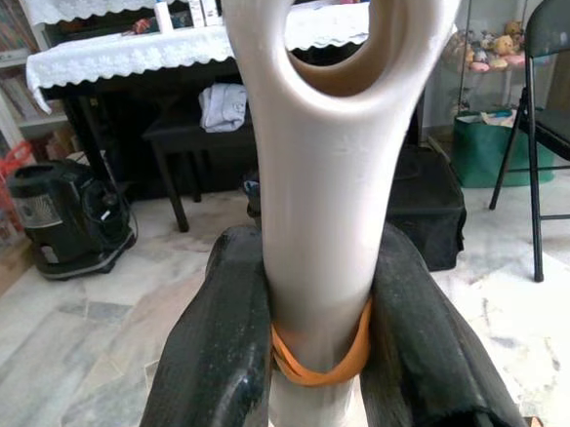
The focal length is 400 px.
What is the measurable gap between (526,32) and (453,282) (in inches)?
29.80

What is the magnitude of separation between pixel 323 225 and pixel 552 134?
126.5 centimetres

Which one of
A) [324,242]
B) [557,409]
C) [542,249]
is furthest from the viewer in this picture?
[542,249]

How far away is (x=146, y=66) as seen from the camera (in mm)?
1344

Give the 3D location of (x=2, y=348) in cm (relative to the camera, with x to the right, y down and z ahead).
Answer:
(-82.8, 39.6, 115.6)

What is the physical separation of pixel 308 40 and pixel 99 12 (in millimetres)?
803

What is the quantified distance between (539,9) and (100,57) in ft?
4.443

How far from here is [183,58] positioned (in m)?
1.329

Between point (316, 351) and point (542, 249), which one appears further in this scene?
point (542, 249)

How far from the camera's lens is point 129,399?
0.965 meters

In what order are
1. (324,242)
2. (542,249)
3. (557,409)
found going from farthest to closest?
1. (542,249)
2. (557,409)
3. (324,242)

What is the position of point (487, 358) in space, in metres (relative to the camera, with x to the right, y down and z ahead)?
(0.034, 0.024, 0.066)

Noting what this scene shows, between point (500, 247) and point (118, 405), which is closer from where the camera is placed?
point (118, 405)

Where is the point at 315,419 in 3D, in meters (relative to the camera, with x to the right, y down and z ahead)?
(0.007, 0.049, 0.094)

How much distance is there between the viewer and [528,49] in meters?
1.153

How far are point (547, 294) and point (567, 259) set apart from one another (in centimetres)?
18.6

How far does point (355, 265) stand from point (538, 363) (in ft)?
3.562

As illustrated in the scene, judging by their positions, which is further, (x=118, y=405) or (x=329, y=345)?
(x=118, y=405)

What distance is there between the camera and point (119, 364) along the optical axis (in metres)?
1.056

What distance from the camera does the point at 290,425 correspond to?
9.8cm

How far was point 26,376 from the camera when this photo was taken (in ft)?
3.464

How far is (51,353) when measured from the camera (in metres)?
1.117

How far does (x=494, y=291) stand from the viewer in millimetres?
1115
